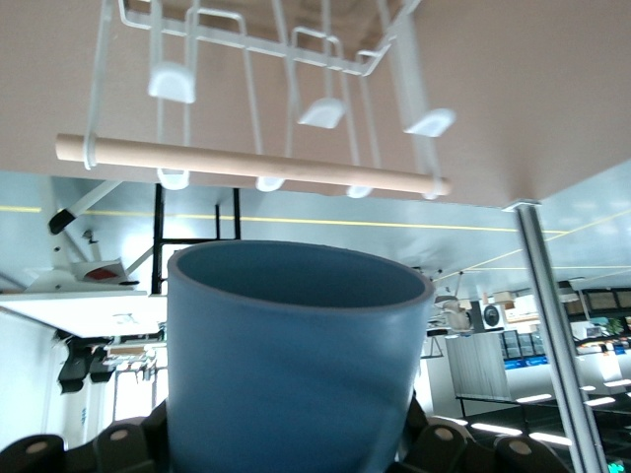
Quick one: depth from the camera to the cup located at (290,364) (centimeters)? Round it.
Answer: The depth is 8 cm.
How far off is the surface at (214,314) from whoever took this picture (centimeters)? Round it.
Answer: I'd say 8 cm.
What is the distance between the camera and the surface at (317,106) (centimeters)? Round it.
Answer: Around 20 cm.
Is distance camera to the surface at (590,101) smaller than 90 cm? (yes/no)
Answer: Yes
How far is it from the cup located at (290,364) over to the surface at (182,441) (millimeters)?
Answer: 40 mm
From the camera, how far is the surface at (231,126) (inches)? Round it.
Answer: Its depth is about 18 in.
